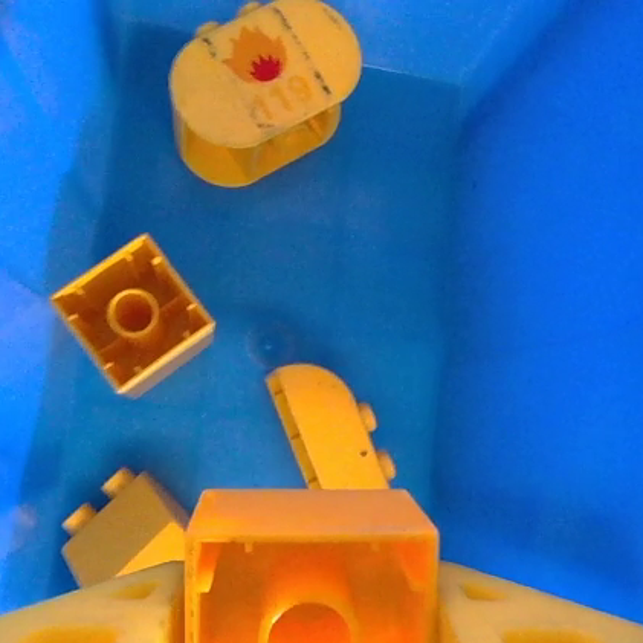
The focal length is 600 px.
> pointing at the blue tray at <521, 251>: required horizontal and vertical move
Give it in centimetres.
Right: 6.1 cm, up: 1.7 cm.
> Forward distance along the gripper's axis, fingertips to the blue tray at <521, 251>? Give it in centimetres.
Around 10.0 cm.
